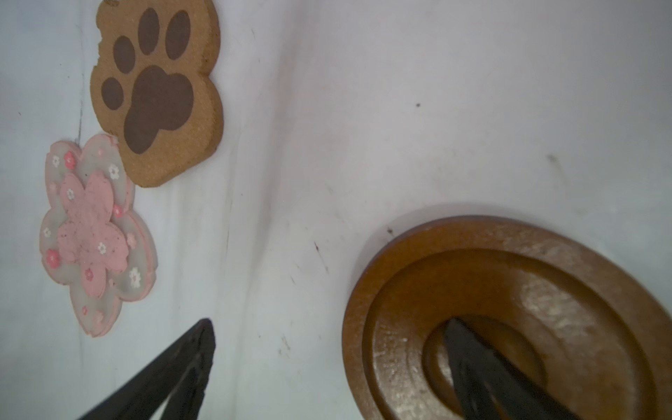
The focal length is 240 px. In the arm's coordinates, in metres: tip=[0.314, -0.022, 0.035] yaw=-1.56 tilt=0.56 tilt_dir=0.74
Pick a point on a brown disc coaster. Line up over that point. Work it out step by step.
Brown disc coaster: pixel (545, 284)
Spot straight below the gripper: (342, 304)
Offset right in the image ~ 0.075 m
Offset up in the image ~ 0.023 m
Image right, in the arm's axes = (cos(yaw), sin(yaw)) = (cos(-1.56), sin(-1.56)) = (0.011, -1.000)
Image up, in the arm's axes = (-sin(yaw), cos(yaw)) = (1.000, 0.011)
Move = offset right * image right + offset up * image up = 0.075 * (0.011, -1.000) + 0.023 * (1.000, 0.011) = (0.024, -0.075) m
Target = tip + move = (0.314, -0.022) + (0.024, -0.075) = (0.338, -0.097) m
Distance to move = sqrt(0.024**2 + (-0.075)**2) = 0.079 m
Lined up to begin with (within 0.02 m)? 0.079 >= 0.02, so no
